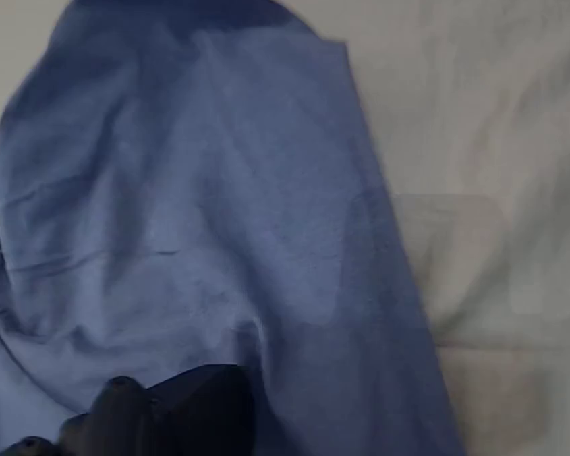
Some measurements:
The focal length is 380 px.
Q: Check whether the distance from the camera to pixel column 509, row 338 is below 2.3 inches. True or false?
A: False
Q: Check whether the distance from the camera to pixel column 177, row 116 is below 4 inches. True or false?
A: False
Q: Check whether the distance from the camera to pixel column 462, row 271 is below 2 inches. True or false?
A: False
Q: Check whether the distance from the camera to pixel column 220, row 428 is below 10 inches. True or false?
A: True
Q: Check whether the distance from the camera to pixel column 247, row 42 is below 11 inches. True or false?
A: True
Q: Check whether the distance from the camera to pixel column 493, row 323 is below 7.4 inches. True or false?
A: True
